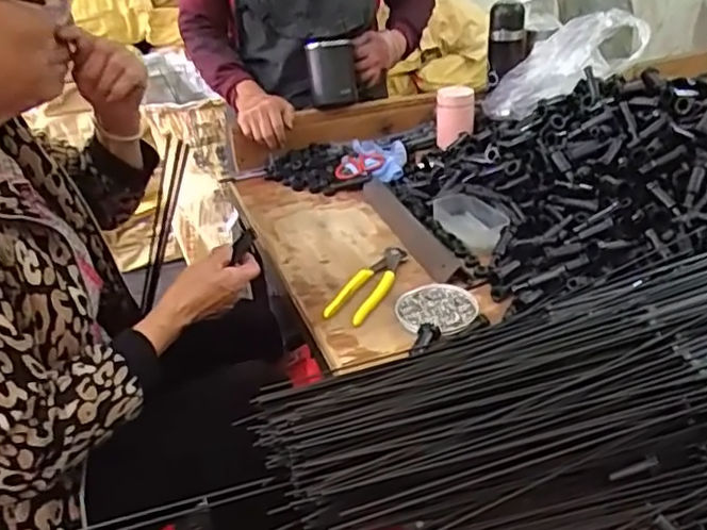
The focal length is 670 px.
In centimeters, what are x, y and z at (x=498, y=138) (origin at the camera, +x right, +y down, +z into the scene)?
(22.7, -19.7, 104.3)

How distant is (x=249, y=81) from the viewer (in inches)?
47.33

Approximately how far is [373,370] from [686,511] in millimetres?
290

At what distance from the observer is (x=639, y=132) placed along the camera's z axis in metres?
0.880

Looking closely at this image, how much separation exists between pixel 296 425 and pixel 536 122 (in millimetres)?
615

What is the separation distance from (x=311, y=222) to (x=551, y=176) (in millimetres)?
352

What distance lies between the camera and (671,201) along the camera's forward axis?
805 mm

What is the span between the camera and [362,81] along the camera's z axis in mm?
1217

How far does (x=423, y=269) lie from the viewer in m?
0.838

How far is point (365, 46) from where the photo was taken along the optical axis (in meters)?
1.196

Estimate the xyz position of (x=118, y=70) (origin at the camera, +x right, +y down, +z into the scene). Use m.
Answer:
(-0.255, -0.211, 0.739)

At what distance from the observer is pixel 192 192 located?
2.023 m

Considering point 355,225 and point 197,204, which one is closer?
point 355,225

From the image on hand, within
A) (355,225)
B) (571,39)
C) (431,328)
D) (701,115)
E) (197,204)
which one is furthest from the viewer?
(197,204)

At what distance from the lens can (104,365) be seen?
683 millimetres

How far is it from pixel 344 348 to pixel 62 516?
0.339 metres

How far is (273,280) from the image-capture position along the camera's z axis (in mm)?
1470

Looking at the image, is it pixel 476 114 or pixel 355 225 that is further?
pixel 476 114

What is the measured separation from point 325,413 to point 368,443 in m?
0.051

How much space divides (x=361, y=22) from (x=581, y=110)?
1.490ft

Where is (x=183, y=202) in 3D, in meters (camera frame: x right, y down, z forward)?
(-0.514, -0.189, 2.054)

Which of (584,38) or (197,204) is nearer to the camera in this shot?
(584,38)

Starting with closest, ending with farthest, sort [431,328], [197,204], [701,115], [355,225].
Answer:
[431,328] → [701,115] → [355,225] → [197,204]
